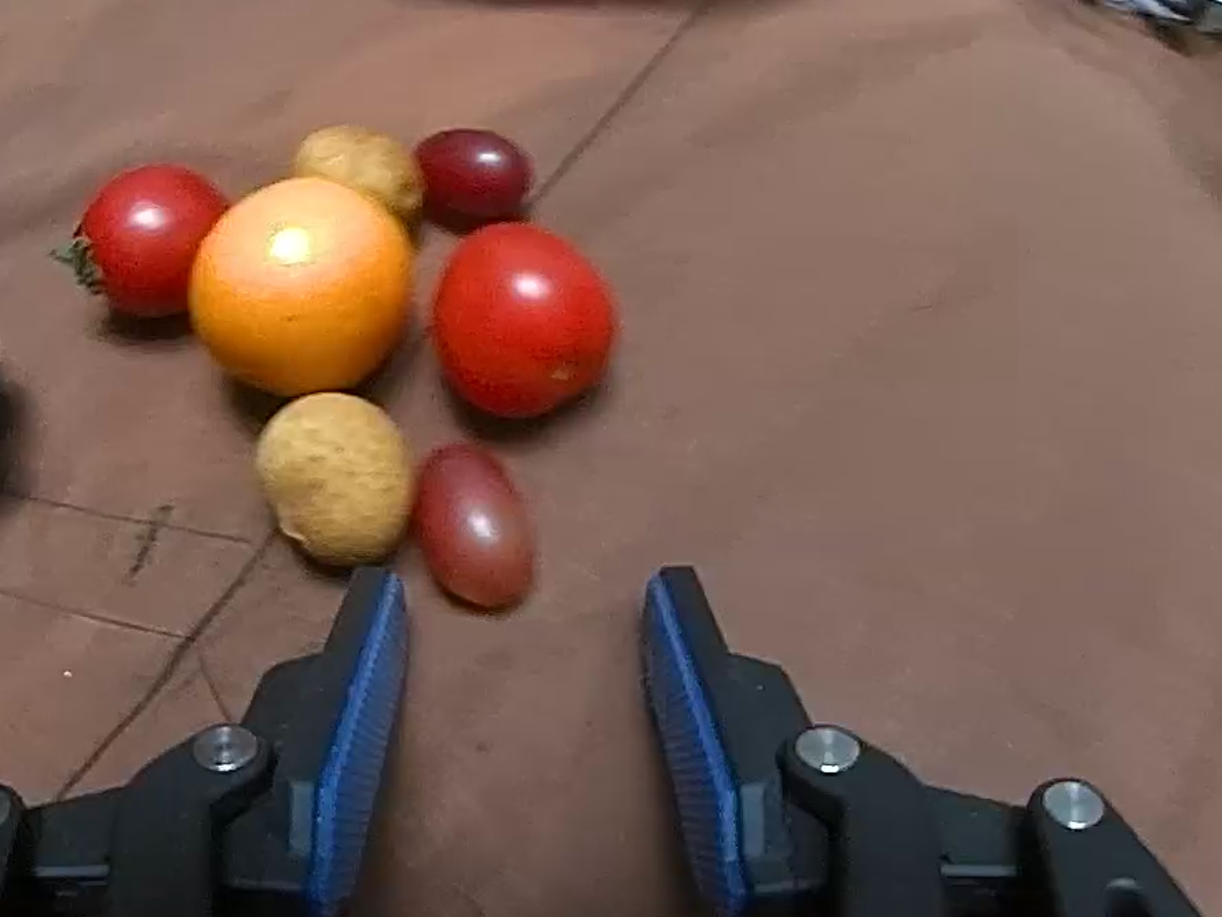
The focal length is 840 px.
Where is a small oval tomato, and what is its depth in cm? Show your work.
Position in the image: (474, 523)
Endpoints: (436, 449), (509, 608)
Span in the image = sqrt((509 - 436)^2 + (608 - 449)^2) = 175 px
Actual span ≈ 2.7 cm
Depth = focal length * actual span / span in the image = 840 * 2.7 / 175 = 13.0 cm
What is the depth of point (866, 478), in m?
0.14
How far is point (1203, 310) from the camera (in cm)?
16.9
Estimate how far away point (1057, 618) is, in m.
0.13
